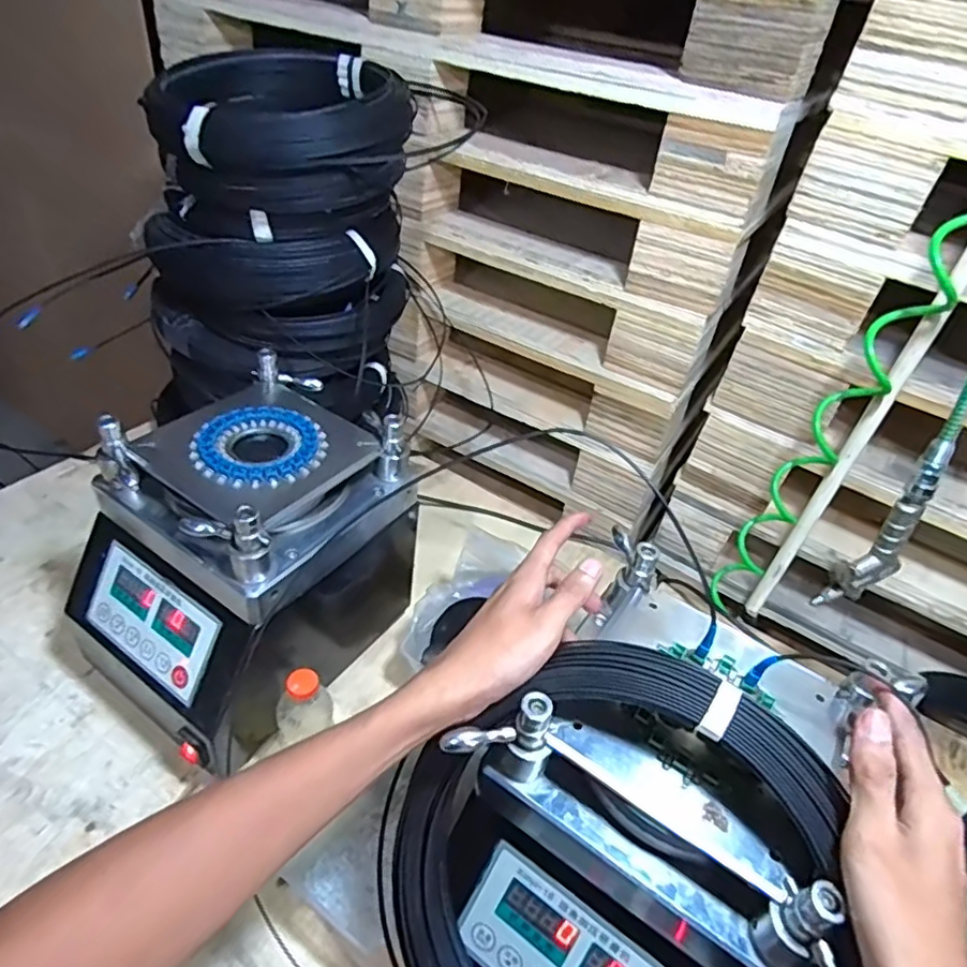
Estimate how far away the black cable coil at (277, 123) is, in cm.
82.1
